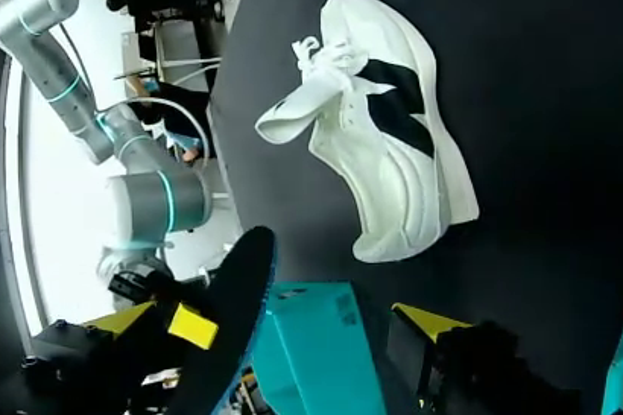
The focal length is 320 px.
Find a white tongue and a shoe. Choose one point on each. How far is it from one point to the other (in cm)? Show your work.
White tongue: at (283, 116), depth: about 25.2 cm
Shoe: at (366, 93), depth: about 26.1 cm
Gap in the image plane: about 7.6 cm
Depth gap = 26.1 - 25.2 = 0.9 cm
Total distance = sqrt(gap in the image plane^2 + depth gap^2) = sqrt(7.6^2 + 0.9^2) = 7.7 cm
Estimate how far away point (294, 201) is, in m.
0.643
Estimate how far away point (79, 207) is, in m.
2.874
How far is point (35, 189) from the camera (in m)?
2.741
